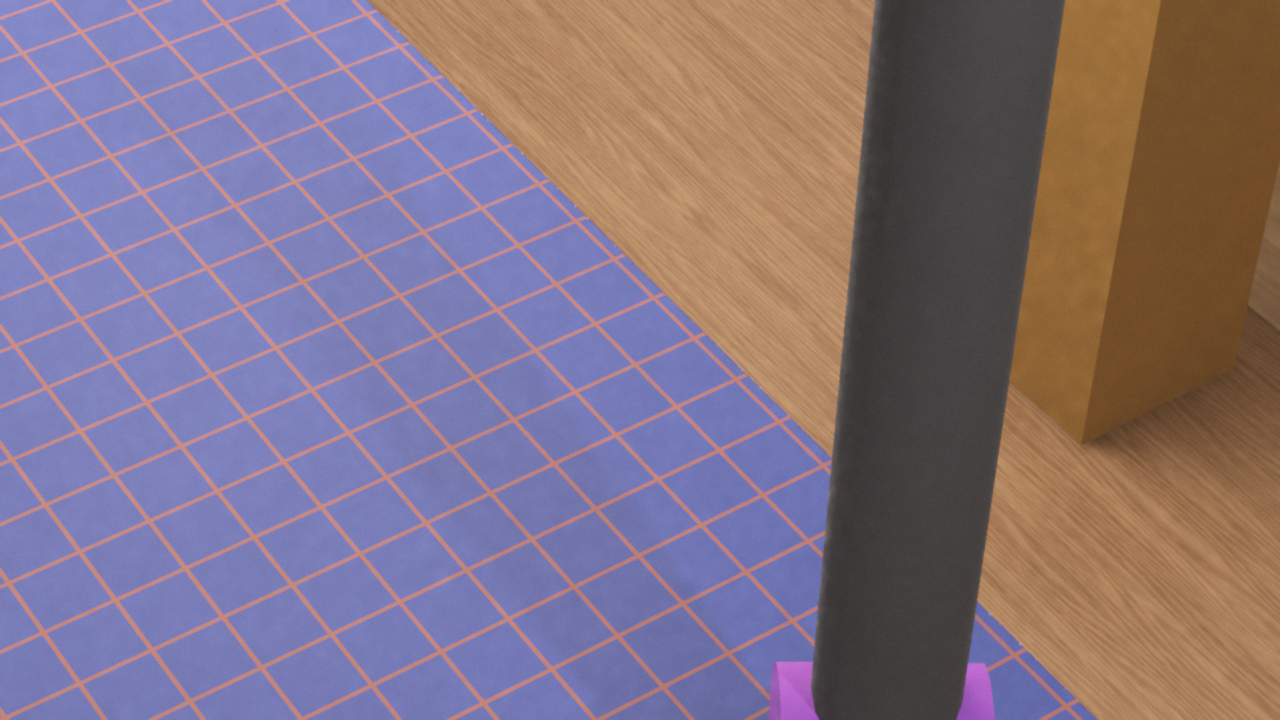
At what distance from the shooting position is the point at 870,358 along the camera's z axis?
1.112m

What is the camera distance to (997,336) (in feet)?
3.616

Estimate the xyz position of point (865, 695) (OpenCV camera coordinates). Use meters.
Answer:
(0.095, 0.141, 1.229)

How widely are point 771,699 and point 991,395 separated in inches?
10.12

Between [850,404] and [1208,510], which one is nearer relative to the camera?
[850,404]

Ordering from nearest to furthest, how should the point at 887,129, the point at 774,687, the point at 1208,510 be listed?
the point at 887,129
the point at 774,687
the point at 1208,510

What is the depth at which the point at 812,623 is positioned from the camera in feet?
5.021

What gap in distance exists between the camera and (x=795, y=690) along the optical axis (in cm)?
127.4

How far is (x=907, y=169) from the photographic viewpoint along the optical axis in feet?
3.429

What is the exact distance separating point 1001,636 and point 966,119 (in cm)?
55.9

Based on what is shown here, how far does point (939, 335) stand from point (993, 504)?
180.0cm

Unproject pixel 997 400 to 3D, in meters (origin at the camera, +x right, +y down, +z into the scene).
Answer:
(0.138, 0.016, 1.130)

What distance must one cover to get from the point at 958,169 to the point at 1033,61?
0.049 m

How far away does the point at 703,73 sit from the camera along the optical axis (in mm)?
3361

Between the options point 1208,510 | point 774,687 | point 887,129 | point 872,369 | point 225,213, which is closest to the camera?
point 887,129

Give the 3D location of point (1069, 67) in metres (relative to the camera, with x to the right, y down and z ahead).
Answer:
(0.397, -0.270, 2.700)

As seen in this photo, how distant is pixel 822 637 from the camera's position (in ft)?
4.047

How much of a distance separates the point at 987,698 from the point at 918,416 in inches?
8.07

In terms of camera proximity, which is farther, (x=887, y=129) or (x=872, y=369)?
(x=872, y=369)

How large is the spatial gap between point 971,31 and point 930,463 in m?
0.205

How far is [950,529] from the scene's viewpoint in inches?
45.78

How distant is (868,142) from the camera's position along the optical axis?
1.060 metres

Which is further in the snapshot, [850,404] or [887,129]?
[850,404]
